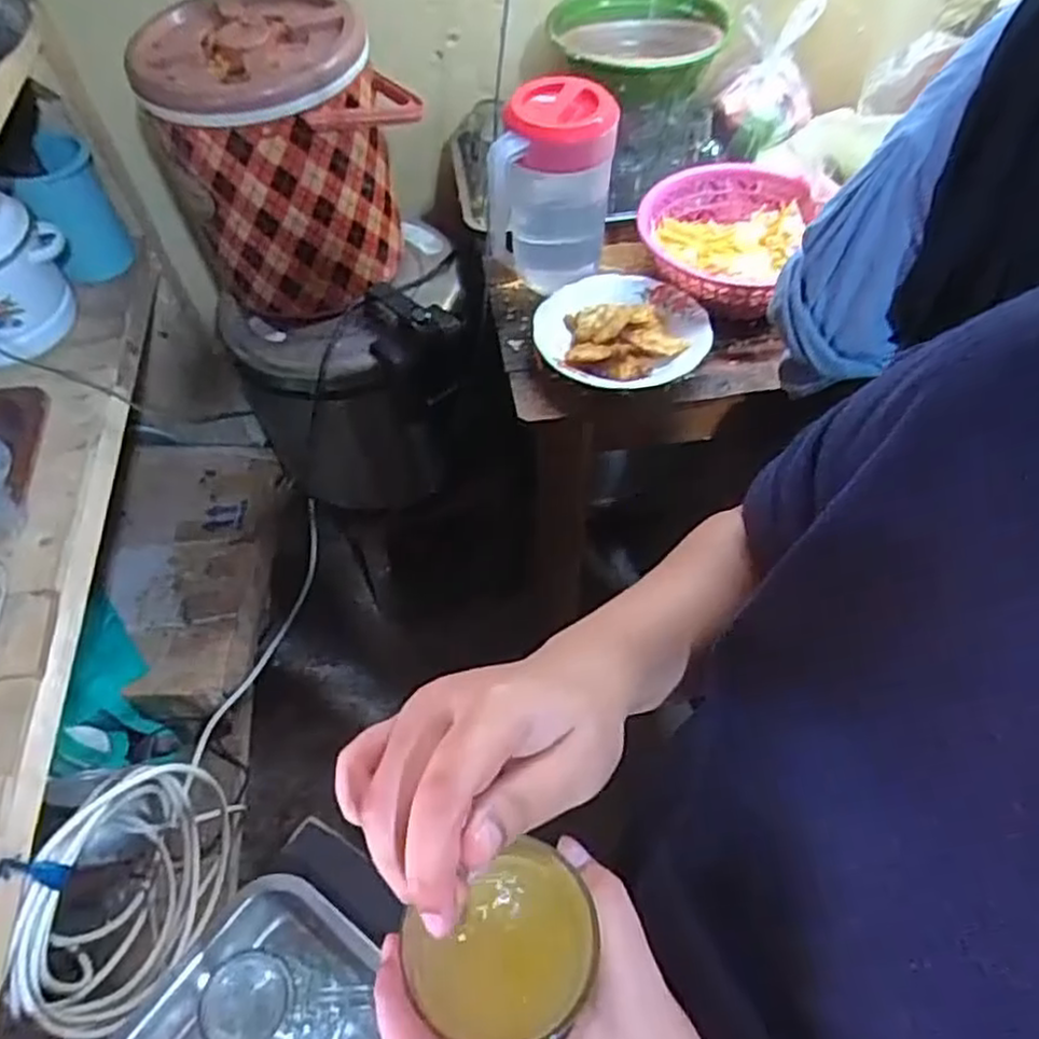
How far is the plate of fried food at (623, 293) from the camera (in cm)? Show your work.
Edges: (532, 333), (713, 333)
Actual size ~ 22.2 cm
Size in pixels = 713 - 532 = 181 px
Focal length ~ 770 px
Distance from the camera = focal length * actual size / size in pixels = 770 * 22.2 / 181 = 94.4 cm
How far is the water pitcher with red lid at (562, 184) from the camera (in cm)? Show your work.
Edges: (566, 74), (537, 293)
Actual size ~ 27.1 cm
Size in pixels = sqrt((566 - 537)**2 + (293 - 74)**2) = 221 px
Distance from the camera = focal length * actual size / size in pixels = 770 * 27.1 / 221 = 94.4 cm
